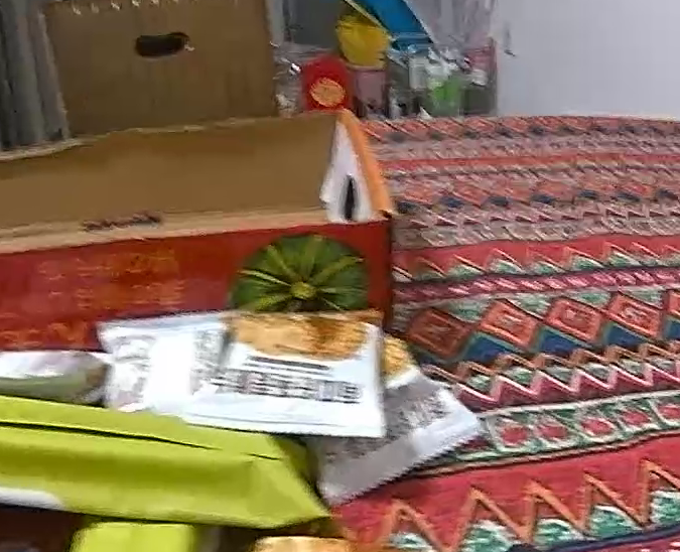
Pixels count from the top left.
Is it more than 720 millimeters from the camera to the spot at (600, 345)? Yes or no? No.
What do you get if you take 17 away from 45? 28
I want to know how far the spot at (132, 503) is from the open red box at (70, 292). Give it in mm. 122
The spot at (645, 193) is how far from the camera in mm? 555
Guess how far the open red box at (70, 292) is from the lens. Give it in mm. 299
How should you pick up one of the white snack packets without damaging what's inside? Grip it gently by its flat sealed edge so the contents don't get crushed.
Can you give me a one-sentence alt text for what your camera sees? White and lime-green packets lie in front of an open red box on a colorful zigzag-patterned cloth.
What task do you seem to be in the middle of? Packing or unpacking packaged snacks
